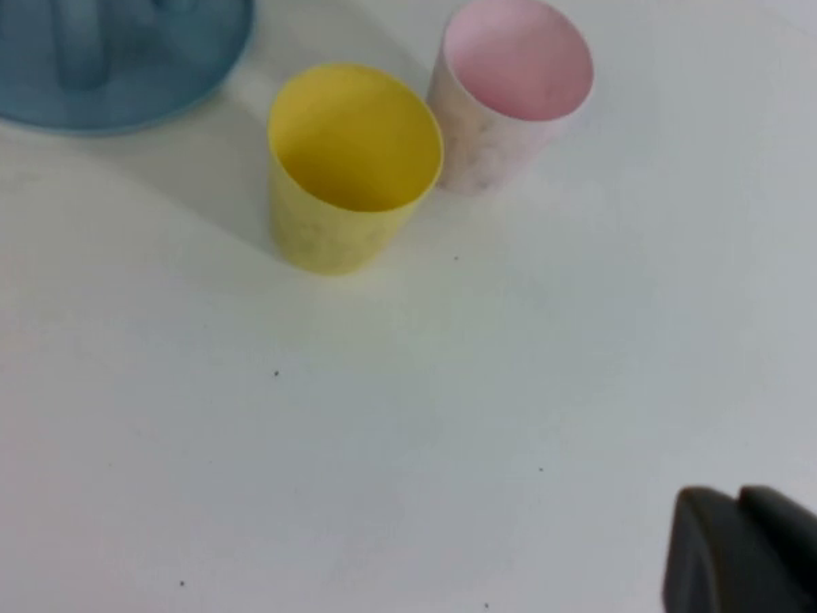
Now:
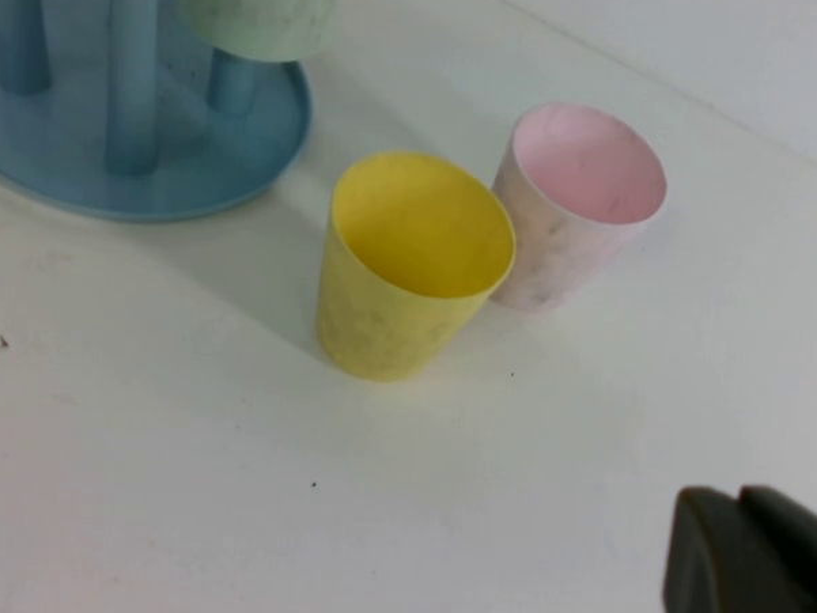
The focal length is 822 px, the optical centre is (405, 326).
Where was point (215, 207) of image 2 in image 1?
[168, 115]
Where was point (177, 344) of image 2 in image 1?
[144, 253]
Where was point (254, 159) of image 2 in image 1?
[203, 60]
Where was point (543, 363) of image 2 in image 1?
[486, 246]
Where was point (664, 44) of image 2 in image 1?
out of view
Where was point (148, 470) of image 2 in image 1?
[129, 370]
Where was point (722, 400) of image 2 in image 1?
[654, 268]
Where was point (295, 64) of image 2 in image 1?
out of view
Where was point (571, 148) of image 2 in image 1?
[507, 36]
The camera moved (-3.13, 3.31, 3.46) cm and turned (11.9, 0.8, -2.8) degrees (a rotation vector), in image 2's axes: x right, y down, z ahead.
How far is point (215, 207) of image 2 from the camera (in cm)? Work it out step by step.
Match in image 1: (168, 115)
Lens distortion: small
Corrected for the turn = (168, 115) rotated by (-11.9, -0.8, 2.8) degrees = (169, 278)
Disparity in y = 278 - 207 = 71 px
Pixels from centre = 278 - 326 = -48 px
Depth = (focal length * move down - pixels from centre * move ahead) / disparity = (822 * 3.31 - (-48) * 3.46) / 71 = (2720.82 - (-166.08)) / 71 = 2886.9 / 71 = 40.7 cm
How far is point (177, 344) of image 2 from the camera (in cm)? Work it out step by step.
Match in image 1: (144, 253)
Lens distortion: small
Corrected for the turn = (144, 253) rotated by (-11.9, -0.8, 2.8) degrees = (131, 411)
Disparity in y = 411 - 344 = 67 px
Pixels from centre = 411 - 326 = 85 px
Depth = (focal length * move down - pixels from centre * move ahead) / disparity = (822 * 3.31 - 85 * 3.46) / 67 = (2720.82 - 294.1) / 67 = 2426.72 / 67 = 36.2 cm
